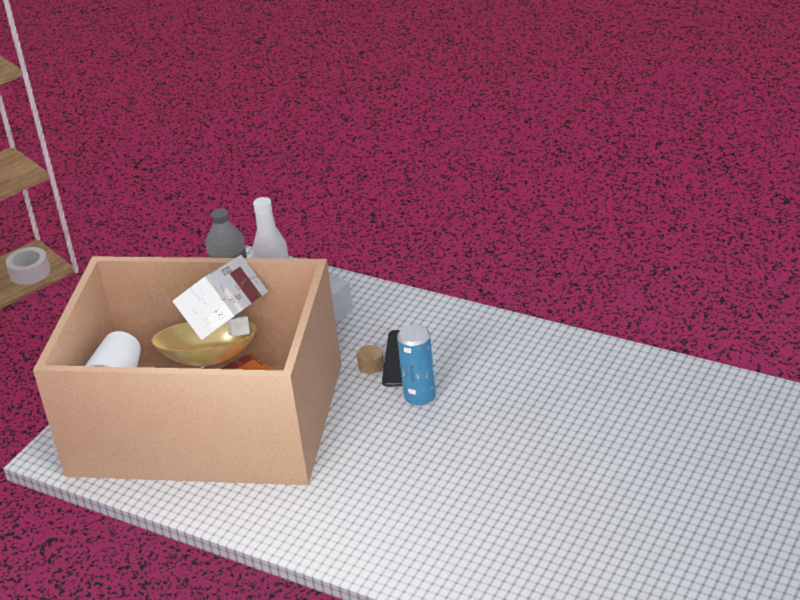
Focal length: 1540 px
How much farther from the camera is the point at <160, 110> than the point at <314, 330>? Approx. 250 cm.
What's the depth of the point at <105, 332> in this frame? Approx. 261 cm.
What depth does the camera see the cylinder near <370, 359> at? Approx. 260 cm.
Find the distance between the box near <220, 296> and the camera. Approx. 234 cm.
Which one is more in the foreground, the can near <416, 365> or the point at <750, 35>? The can near <416, 365>.
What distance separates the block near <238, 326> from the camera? Approx. 250 cm.
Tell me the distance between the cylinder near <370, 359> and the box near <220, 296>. Approx. 36 cm.
